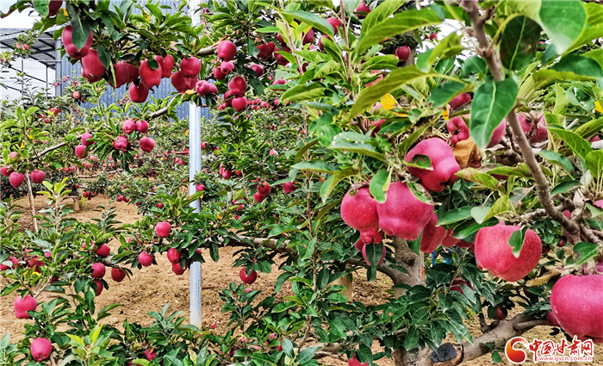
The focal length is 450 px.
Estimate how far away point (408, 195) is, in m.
0.586
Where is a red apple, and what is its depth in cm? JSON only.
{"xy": [503, 252], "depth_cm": 56.4}
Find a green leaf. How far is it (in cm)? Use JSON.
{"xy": [396, 27], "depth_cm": 44.5}
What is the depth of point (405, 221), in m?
0.588
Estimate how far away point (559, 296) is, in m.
0.532
